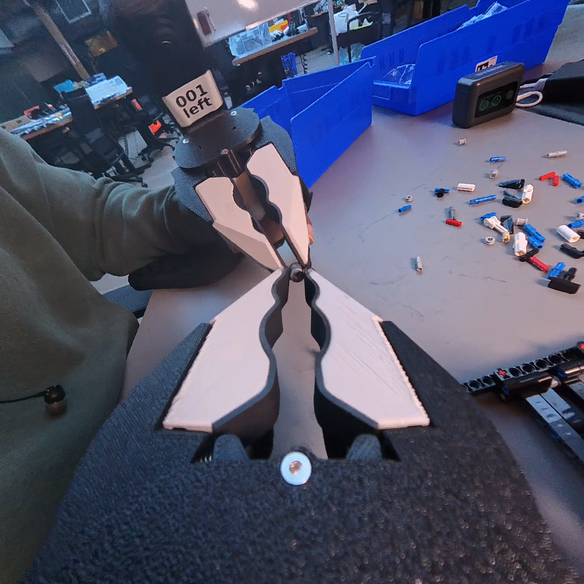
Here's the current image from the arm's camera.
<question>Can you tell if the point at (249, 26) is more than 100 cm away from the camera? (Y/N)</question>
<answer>Y.</answer>
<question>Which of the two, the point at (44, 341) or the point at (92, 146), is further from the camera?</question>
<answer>The point at (92, 146).</answer>
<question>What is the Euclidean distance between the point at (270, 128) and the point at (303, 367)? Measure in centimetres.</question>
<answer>Approximately 18.7 cm.</answer>
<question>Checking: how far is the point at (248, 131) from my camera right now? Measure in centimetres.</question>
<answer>Approximately 20.1 cm.</answer>
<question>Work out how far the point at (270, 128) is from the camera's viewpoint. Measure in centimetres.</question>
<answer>Approximately 20.6 cm.</answer>
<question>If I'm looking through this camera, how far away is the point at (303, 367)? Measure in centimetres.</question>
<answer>Approximately 21.2 cm.</answer>
